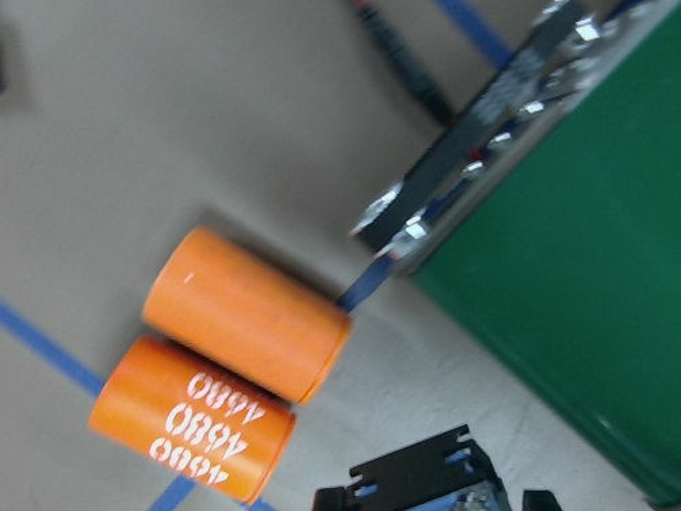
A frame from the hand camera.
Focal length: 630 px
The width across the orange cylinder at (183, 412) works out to 4.7 centimetres.
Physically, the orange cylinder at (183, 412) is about 8.1 centimetres in length.
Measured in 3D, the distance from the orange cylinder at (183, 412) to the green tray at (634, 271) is 19.6 centimetres.
